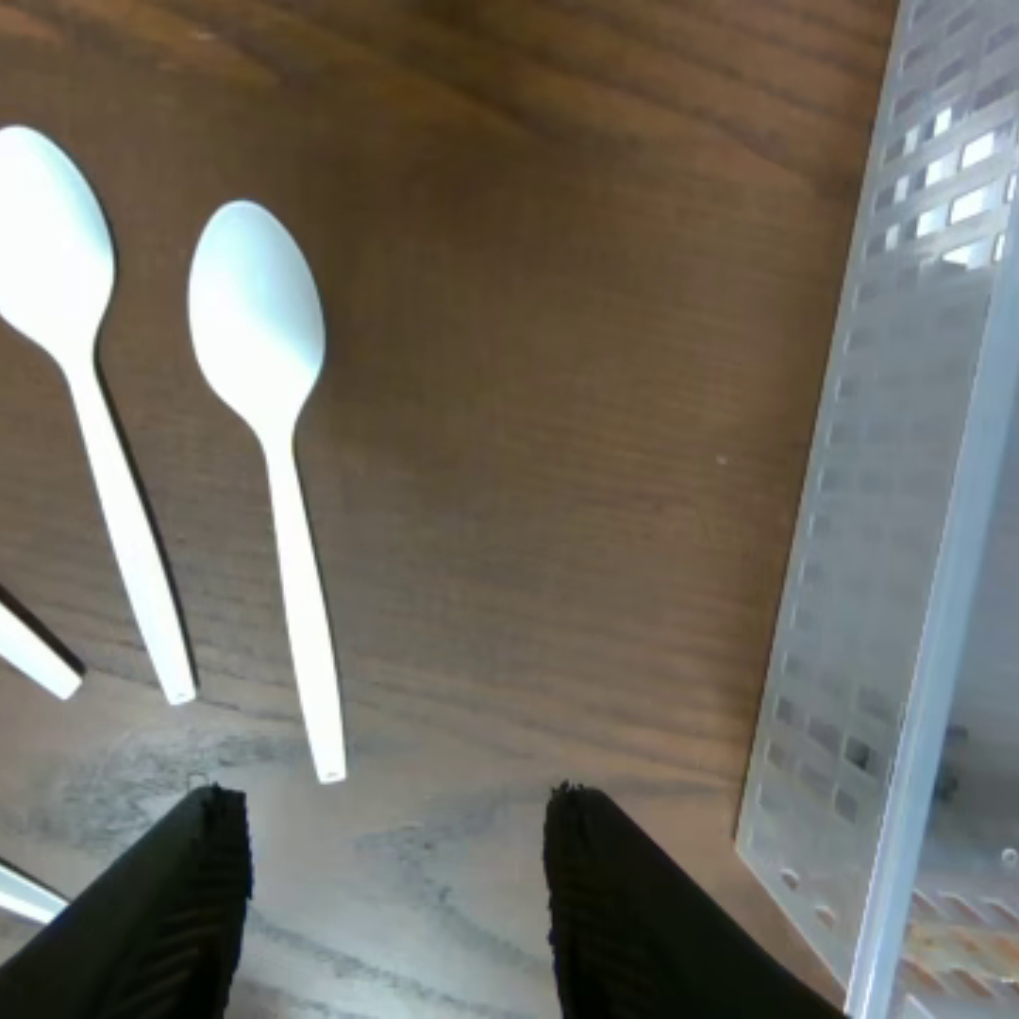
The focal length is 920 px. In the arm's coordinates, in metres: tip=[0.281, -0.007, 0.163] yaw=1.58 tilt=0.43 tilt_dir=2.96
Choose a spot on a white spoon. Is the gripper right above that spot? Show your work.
White spoon: at (43, 250)
Going straight down, the gripper lands at: (329, 604)
Offset right in the image ~ -0.082 m
Offset up in the image ~ 0.101 m
Image right, in the arm's axes = (cos(yaw), sin(yaw)) = (cos(1.58), sin(1.58)) = (-0.009, 1.000)
Image up, in the arm's axes = (-sin(yaw), cos(yaw)) = (-1.000, -0.009)
Move = offset right * image right + offset up * image up = -0.082 * (-0.009, 1.000) + 0.101 * (-1.000, -0.009) = (-0.100, -0.083) m
Goal = tip + move = (0.281, -0.007) + (-0.100, -0.083) = (0.181, -0.090) m
Distance to move = sqrt((-0.100)**2 + (-0.083)**2) = 0.130 m
Lined up (within 0.02 m)? 0.130 >= 0.02, so no
